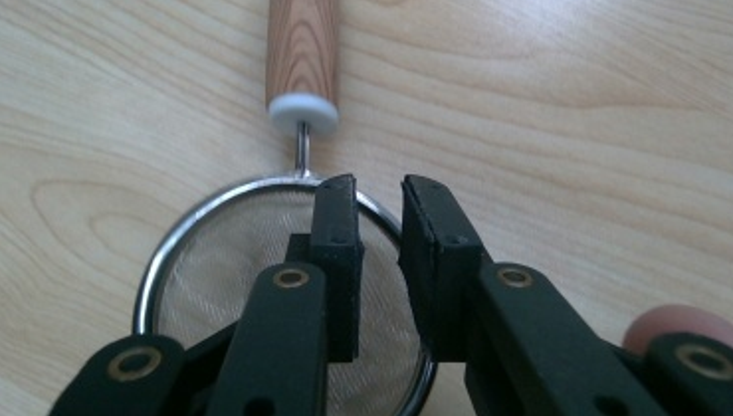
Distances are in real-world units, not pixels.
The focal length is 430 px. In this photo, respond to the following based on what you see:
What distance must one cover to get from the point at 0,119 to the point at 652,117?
22.2 centimetres

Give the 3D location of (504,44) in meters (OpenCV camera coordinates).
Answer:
(0.051, -0.061, 0.160)

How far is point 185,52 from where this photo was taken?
0.147 m

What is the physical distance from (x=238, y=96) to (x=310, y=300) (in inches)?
3.92

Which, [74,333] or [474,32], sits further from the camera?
[474,32]

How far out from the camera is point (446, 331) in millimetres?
81

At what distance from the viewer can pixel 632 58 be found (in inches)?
6.44

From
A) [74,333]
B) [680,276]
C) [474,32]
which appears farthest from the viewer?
[474,32]

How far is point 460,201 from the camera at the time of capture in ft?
0.459

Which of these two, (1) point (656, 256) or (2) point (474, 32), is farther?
(2) point (474, 32)

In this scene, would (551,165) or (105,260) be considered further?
(551,165)

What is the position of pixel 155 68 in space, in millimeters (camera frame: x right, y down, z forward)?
(-73, -48, 144)

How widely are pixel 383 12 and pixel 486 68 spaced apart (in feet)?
0.143

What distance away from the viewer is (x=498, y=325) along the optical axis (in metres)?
0.066

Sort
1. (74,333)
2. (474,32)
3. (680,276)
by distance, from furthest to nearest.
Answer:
(474,32) > (680,276) > (74,333)

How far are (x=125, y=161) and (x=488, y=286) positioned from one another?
0.118 metres

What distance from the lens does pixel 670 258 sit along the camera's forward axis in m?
0.141

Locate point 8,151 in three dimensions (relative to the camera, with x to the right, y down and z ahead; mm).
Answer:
(-113, -18, 131)

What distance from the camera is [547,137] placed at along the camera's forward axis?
0.492ft

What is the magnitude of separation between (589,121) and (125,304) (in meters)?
0.160

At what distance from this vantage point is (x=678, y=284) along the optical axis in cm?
13.8

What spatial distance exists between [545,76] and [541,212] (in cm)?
5.3

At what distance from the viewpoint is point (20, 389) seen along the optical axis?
0.112 m
